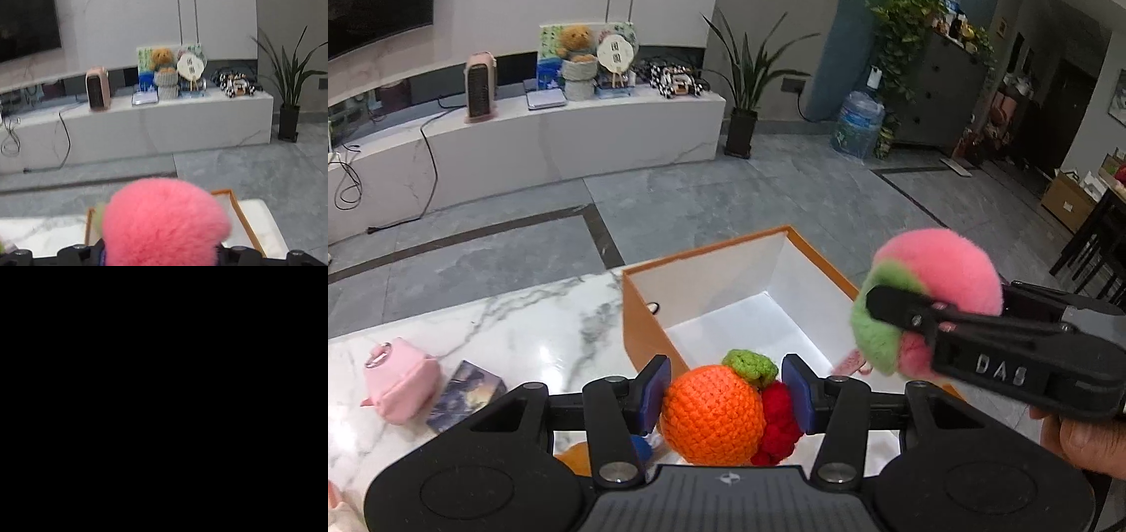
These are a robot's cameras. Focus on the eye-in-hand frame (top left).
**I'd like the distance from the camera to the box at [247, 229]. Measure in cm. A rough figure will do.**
Estimated at 31 cm.

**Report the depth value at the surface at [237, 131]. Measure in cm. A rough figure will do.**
It's 155 cm away.

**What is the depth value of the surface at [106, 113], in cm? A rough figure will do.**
It's roughly 145 cm from the lens.

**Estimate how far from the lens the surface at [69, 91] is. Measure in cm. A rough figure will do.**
Somewhere near 173 cm.

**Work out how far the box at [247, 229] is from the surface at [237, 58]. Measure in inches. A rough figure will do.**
Looks like 59 in.

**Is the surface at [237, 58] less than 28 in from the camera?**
Nope.

